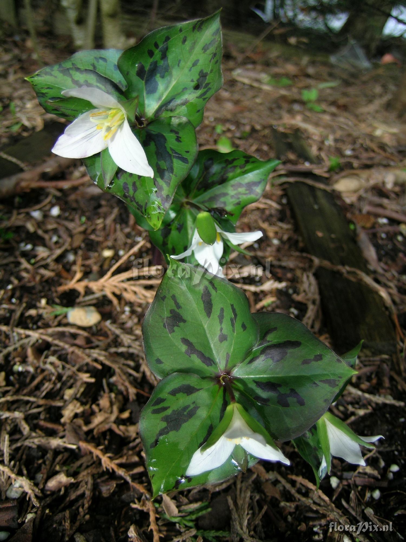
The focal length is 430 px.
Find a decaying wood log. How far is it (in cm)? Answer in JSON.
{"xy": [341, 251], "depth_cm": 44.6}
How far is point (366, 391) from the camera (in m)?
0.359
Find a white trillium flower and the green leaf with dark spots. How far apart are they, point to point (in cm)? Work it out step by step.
White trillium flower: at (102, 132), depth ~ 25.8 cm
Green leaf with dark spots: at (288, 376), depth ~ 25.1 cm
Difference across the image ~ 18.0 cm
Depth difference = 25.8 - 25.1 = 0.7 cm
Straight-line distance = sqrt(difference across the image**2 + depth difference**2) = sqrt(18.0**2 + 0.7**2) = 18.0 cm
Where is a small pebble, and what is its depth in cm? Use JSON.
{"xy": [84, 316], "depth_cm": 38.1}
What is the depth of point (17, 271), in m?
0.408
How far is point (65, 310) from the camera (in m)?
0.382
